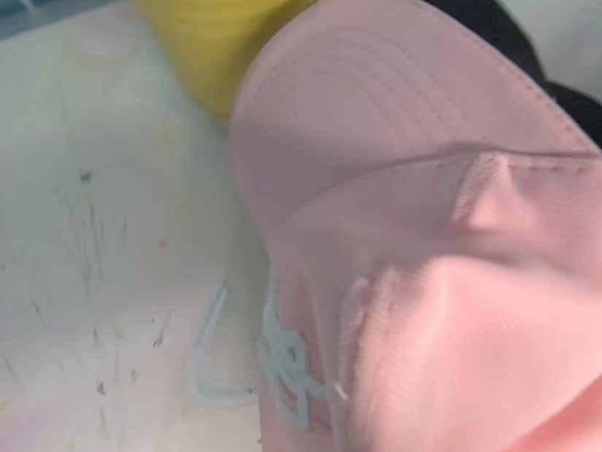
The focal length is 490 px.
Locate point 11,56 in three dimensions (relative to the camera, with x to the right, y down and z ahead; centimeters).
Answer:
(-21.1, -11.6, 41.1)

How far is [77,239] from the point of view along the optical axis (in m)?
0.352

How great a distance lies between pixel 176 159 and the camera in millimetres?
363

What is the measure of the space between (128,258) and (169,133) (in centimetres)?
8.8

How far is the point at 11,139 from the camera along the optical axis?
385 mm

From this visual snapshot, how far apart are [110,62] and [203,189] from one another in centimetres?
12.4

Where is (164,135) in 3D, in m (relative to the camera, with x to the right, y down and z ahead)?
(-0.093, -0.058, 0.371)

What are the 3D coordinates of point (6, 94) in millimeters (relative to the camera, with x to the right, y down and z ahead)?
(-209, -87, 399)

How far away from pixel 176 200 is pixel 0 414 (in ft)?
0.527

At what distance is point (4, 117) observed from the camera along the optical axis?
39.2cm

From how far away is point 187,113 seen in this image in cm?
37.5

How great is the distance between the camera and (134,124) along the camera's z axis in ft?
1.237

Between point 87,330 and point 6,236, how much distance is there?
0.086 metres

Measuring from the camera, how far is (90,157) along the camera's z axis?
373mm

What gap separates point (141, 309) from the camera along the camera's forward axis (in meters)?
0.330

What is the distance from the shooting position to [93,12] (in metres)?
0.416
